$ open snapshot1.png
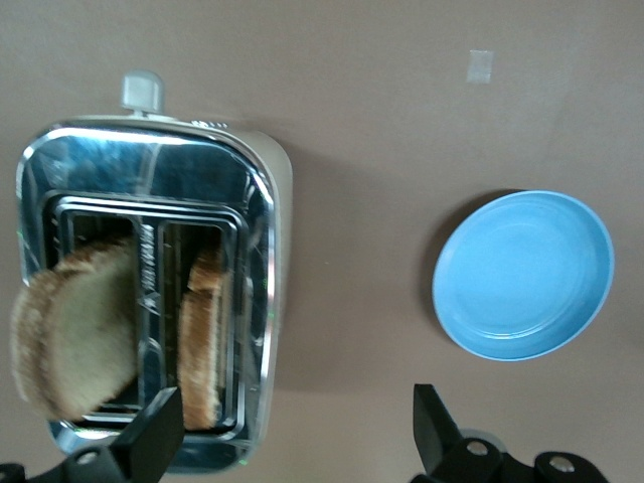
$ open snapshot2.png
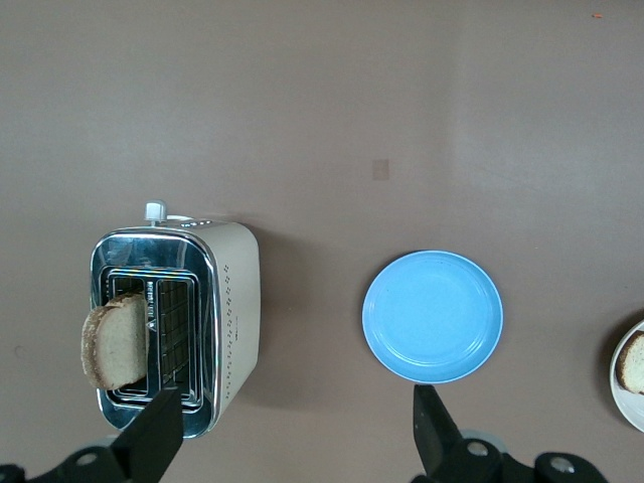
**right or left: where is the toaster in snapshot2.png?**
Left

